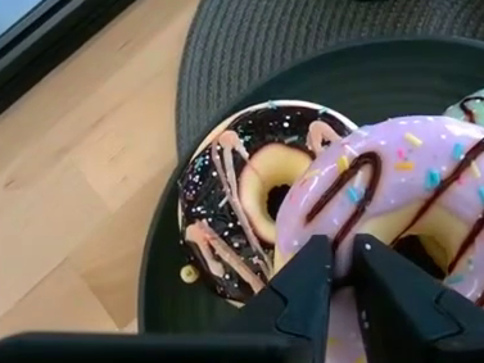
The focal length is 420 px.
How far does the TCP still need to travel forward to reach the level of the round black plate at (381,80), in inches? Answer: It's 3.4 in.
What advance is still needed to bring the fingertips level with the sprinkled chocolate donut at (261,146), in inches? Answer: Looks like 2.2 in.
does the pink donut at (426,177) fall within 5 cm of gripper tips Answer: yes
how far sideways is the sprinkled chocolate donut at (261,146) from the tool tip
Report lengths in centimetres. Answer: I'd say 2.2 cm left.
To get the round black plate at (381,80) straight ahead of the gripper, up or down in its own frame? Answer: Go up.
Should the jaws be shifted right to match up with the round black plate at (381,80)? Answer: yes
